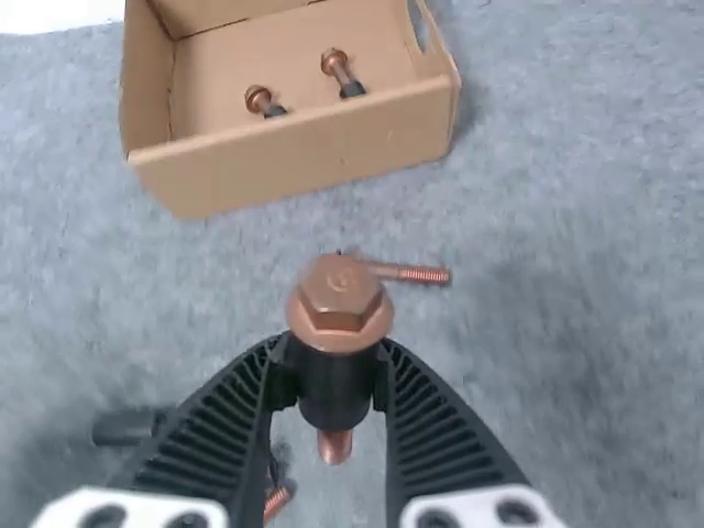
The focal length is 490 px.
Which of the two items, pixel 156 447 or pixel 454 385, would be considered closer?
pixel 156 447

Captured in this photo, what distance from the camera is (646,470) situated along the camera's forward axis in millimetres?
245

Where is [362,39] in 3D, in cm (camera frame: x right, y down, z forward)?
(0.0, -17.7, 39.1)

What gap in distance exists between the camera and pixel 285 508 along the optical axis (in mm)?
255

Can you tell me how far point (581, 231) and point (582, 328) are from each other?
0.202ft

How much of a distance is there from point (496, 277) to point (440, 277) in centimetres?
3.4

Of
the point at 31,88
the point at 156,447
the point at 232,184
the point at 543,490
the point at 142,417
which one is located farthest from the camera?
the point at 31,88

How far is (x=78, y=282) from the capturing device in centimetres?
32.5

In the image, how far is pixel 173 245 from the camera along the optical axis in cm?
32.9

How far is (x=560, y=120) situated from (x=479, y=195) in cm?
8.1

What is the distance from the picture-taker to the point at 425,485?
8.3 cm

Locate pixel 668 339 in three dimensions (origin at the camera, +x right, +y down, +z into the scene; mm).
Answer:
(165, 41, 269)

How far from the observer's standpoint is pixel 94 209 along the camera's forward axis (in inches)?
13.74

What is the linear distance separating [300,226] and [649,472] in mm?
236

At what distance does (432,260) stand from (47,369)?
243 mm

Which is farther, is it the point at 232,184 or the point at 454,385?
the point at 232,184

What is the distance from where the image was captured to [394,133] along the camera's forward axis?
299mm

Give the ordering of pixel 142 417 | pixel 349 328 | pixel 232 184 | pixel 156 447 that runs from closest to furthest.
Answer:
pixel 156 447 < pixel 349 328 < pixel 142 417 < pixel 232 184

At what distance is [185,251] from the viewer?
326 millimetres

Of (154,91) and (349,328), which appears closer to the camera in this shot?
(349,328)

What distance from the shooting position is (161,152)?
0.904 feet

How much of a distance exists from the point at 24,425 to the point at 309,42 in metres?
0.328

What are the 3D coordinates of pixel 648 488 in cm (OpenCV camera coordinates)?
(13.9, 10.9, 24.1)
